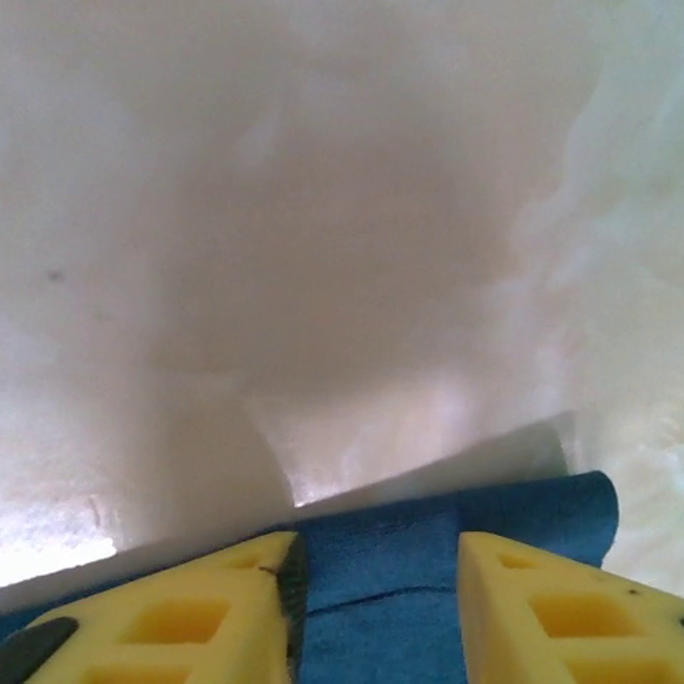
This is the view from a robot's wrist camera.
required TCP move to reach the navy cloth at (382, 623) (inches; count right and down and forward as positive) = [+0.0, +0.7, +0.1]
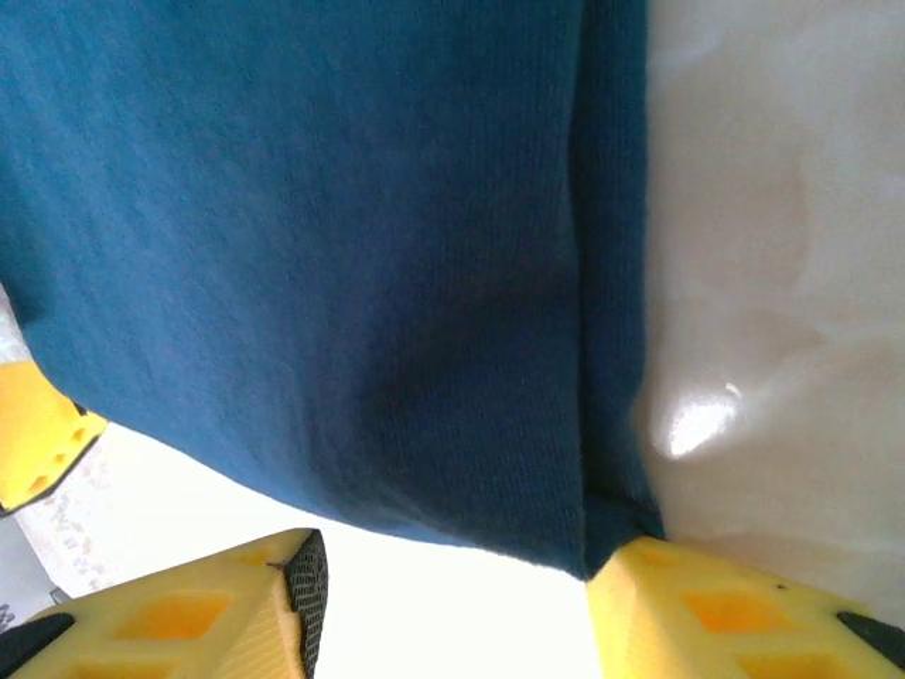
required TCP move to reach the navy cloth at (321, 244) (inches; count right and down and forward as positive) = [-0.9, -1.8, +1.1]
